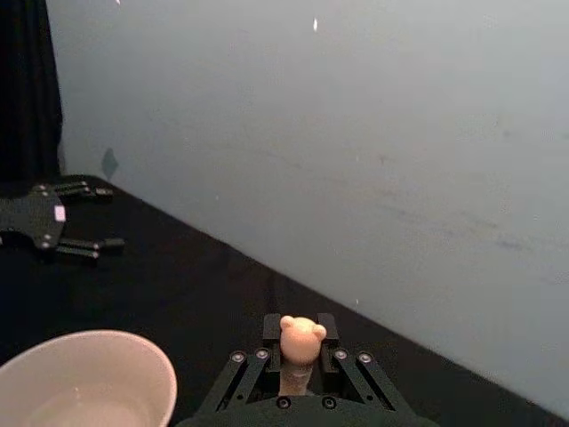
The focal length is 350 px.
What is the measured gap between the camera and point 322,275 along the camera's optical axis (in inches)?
20.81

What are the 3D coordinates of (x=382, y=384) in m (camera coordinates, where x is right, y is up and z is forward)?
(0.035, -0.059, 0.121)

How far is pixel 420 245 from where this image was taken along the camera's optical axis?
1.424ft

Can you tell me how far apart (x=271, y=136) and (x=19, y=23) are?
2.191ft

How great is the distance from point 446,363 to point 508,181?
0.756 feet

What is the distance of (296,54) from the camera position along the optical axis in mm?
471

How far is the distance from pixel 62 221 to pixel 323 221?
12.65 inches

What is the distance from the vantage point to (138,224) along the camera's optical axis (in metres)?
0.642

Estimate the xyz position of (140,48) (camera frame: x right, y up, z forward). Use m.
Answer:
(-0.263, 0.307, 0.645)

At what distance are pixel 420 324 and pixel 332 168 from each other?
0.236 metres

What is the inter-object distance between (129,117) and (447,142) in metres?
0.607

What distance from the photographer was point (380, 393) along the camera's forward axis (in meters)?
0.118

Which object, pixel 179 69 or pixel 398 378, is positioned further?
pixel 179 69

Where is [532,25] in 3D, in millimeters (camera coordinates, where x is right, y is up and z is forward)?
(234, 176, 325)

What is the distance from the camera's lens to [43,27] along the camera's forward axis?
78.3 centimetres

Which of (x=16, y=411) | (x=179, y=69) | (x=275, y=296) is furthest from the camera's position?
(x=179, y=69)

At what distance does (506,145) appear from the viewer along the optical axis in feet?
1.177

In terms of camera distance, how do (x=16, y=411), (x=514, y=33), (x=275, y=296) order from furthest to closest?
(x=275, y=296) → (x=514, y=33) → (x=16, y=411)

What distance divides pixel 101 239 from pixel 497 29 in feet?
1.991

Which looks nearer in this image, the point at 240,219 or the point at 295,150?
the point at 295,150

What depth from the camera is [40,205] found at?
1.141 ft

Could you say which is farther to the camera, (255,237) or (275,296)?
(255,237)

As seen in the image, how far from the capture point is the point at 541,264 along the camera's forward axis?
1.198 feet
